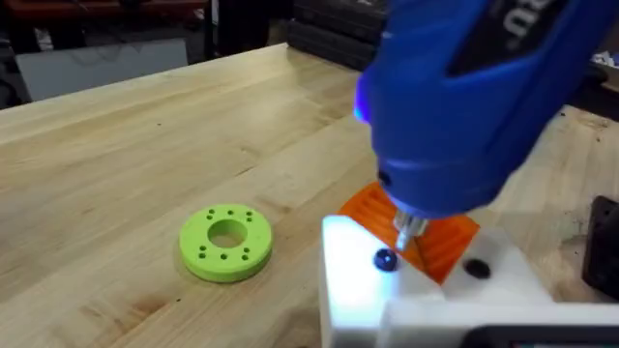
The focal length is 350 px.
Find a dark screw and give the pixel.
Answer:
(384, 260)

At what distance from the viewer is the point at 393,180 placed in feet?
0.338

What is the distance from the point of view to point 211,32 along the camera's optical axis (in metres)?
2.303

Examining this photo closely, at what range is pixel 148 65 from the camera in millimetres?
1499

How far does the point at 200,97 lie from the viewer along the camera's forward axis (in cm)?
59.9

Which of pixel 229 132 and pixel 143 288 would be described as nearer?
pixel 143 288

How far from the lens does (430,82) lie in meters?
0.099

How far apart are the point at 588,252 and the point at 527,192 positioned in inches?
4.68

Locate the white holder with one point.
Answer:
(425,289)

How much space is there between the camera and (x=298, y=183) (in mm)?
450

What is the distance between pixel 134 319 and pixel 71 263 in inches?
3.46

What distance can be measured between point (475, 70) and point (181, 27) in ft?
5.682

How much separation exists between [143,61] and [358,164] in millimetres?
1327

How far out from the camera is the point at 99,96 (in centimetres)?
55.5

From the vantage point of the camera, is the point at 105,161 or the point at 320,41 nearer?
the point at 105,161

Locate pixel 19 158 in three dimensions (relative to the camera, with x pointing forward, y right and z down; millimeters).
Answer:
(416, -340, -23)

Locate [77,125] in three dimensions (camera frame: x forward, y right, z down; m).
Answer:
(0.486, -0.316, -0.072)

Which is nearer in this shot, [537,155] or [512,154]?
[512,154]

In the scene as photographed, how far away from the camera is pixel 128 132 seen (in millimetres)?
488
